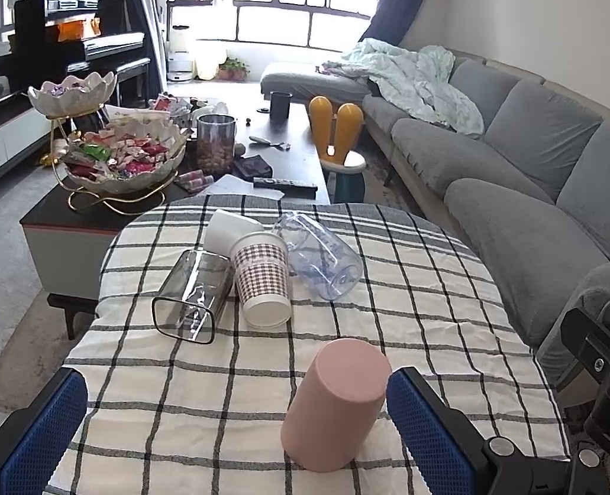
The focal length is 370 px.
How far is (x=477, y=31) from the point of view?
7.841ft

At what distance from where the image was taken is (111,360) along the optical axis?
0.31 meters

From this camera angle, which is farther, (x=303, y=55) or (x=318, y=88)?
(x=303, y=55)

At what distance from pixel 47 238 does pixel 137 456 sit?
606 mm

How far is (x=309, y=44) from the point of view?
425.5 centimetres

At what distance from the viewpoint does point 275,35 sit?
4150 millimetres

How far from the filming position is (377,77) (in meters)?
2.28

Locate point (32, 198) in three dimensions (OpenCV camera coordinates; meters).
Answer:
(-1.344, -0.271, 1.439)

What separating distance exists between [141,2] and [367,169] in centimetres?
257.6

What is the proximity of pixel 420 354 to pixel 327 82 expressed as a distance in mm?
2360

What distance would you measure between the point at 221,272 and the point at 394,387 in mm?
303

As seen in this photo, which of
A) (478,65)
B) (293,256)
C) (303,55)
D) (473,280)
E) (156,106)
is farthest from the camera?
(303,55)

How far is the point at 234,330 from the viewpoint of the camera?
0.38 metres

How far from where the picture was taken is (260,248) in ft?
1.33

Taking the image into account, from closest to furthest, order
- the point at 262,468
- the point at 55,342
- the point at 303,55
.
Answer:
the point at 262,468
the point at 55,342
the point at 303,55

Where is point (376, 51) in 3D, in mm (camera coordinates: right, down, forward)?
(645, -1588, 2633)

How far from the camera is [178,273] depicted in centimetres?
36.4

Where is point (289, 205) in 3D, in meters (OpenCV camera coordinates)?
(-0.026, -0.072, 0.628)

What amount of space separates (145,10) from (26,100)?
1.63 metres

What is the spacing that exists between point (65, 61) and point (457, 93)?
98.28 inches

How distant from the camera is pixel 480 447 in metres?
0.07

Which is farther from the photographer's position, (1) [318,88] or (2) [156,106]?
(1) [318,88]
